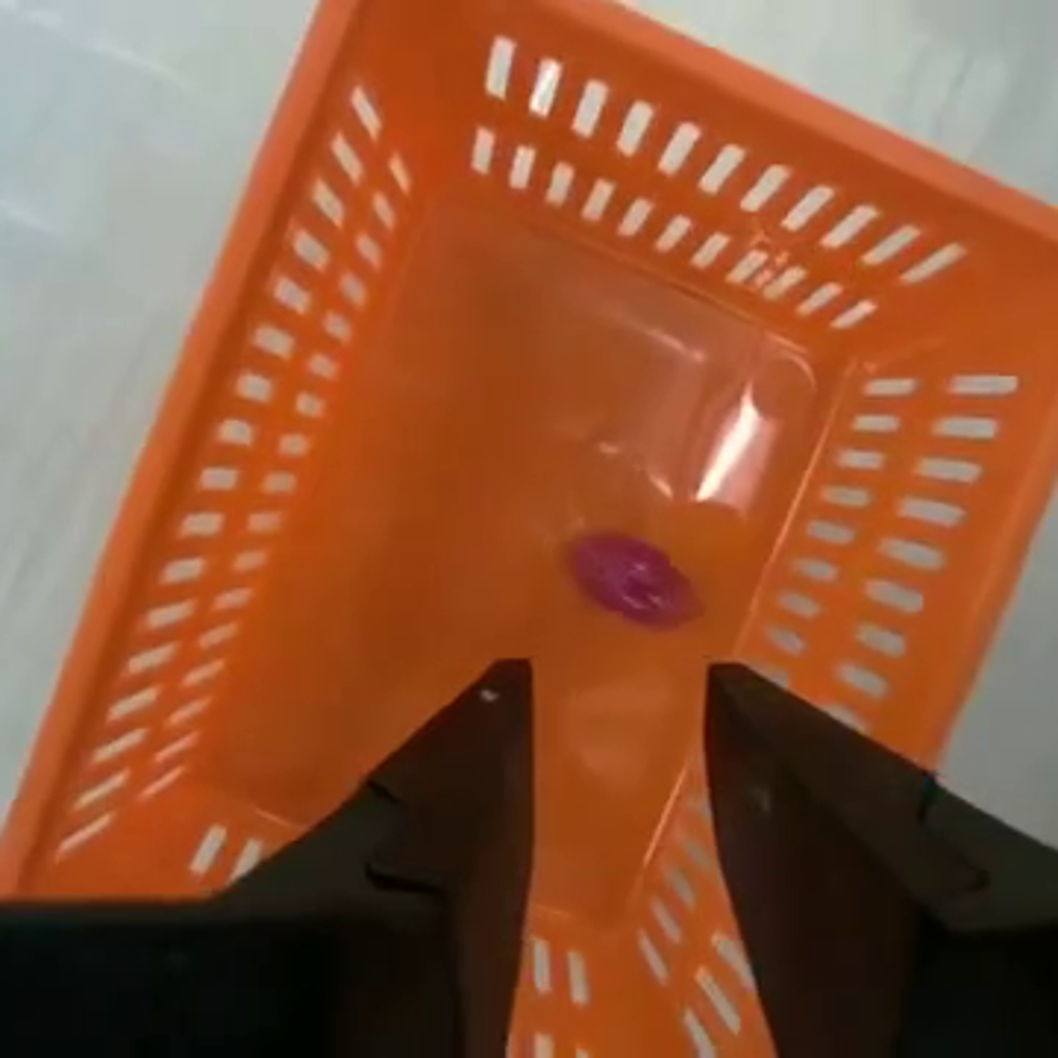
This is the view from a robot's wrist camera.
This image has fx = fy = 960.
Given the location of the purple trinket at (624, 577), what camera-frame translation (left/right, up/down, forward/back) would bring the orange basket at (468, 530) to it?

Right: 1.2 inches; down: 0.4 inches; forward: 0.0 inches.

Hey, can you tell me if the purple trinket is narrower than 1.1 inches? (Y/N)

Y.

